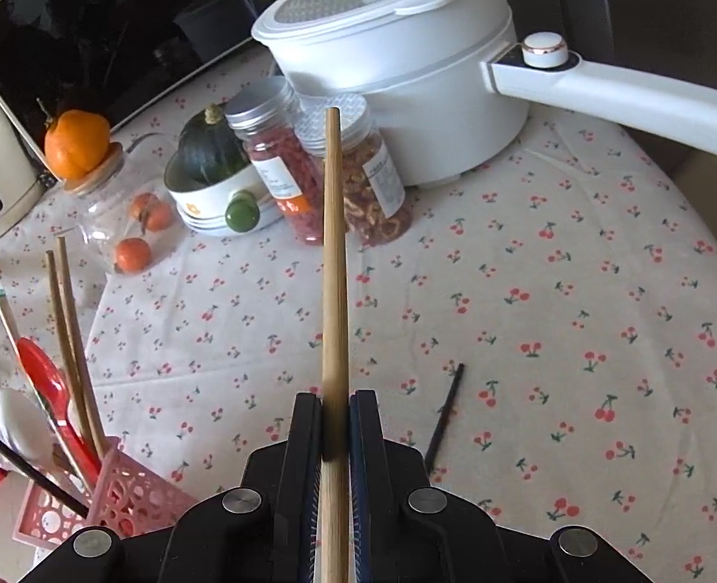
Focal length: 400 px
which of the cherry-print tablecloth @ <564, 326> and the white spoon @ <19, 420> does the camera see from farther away the cherry-print tablecloth
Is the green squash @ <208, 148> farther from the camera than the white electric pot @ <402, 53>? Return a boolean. true
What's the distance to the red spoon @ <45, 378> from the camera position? 219 mm
